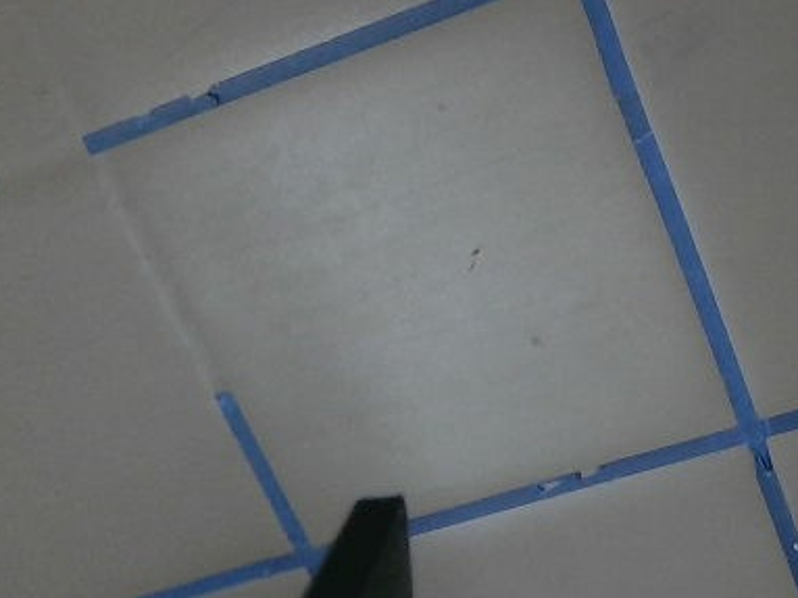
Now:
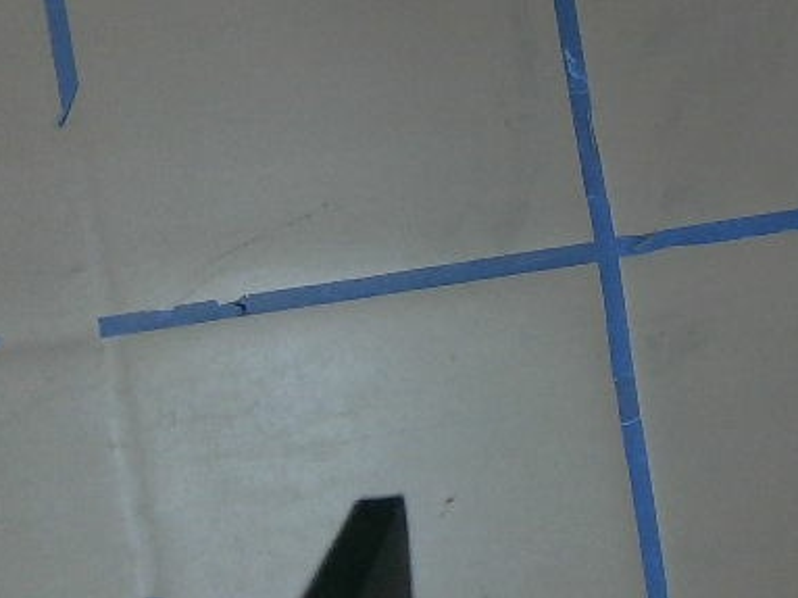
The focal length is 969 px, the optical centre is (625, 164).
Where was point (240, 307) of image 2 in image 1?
[213, 97]
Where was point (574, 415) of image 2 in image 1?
[582, 143]
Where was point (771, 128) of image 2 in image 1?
out of view
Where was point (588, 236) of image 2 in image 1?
out of view
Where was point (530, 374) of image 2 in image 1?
[525, 108]
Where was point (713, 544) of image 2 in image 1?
[756, 248]
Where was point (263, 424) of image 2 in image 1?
[272, 210]
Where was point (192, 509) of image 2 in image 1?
[231, 303]
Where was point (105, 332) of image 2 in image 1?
[92, 149]
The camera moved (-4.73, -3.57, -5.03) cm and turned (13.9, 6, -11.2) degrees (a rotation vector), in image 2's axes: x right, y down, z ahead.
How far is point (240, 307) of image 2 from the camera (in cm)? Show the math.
Match in image 1: (213, 97)
Lens distortion: small
Corrected for the turn = (213, 97) rotated by (-13.9, -6, 11.2) degrees = (85, 241)
Disparity in x = 85 - 240 = -155 px
Pixels from centre = 85 - 625 = -540 px
Depth = (focal length * move right - pixels from centre * move ahead) / disparity = (969 * (-4.73) - (-540) * (-5.03)) / (-155) = (-4583.37 - 2716.2) / (-155) = -7299.57 / (-155) = 47.1 cm
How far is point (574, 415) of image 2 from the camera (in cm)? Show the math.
Match in image 1: (582, 143)
Lens distortion: small
Corrected for the turn = (582, 143) rotated by (-13.9, -6, 11.2) degrees = (459, 363)
Disparity in x = 459 - 574 = -115 px
Pixels from centre = 459 - 625 = -166 px
Depth = (focal length * move right - pixels from centre * move ahead) / disparity = (969 * (-4.73) - (-166) * (-5.03)) / (-115) = (-4583.37 - 834.98) / (-115) = -5418.35 / (-115) = 47.1 cm
